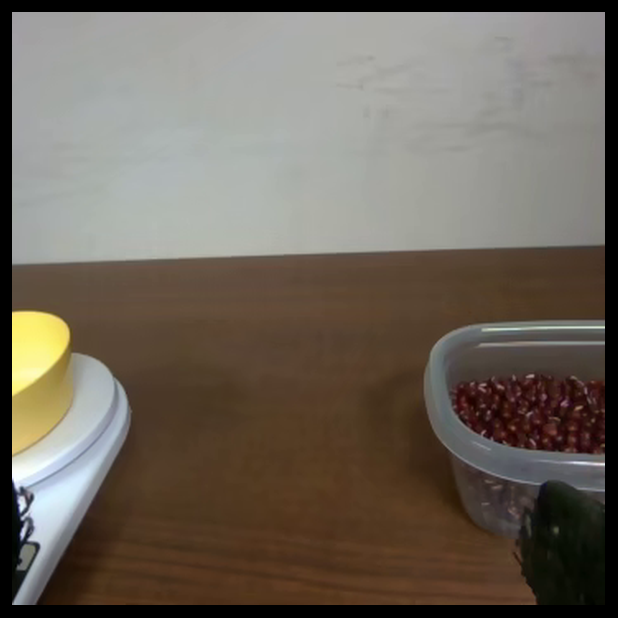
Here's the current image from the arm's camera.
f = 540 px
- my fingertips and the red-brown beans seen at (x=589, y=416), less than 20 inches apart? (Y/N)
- Y
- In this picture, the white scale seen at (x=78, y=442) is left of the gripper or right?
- left
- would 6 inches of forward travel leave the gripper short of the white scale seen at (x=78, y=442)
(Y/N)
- Y
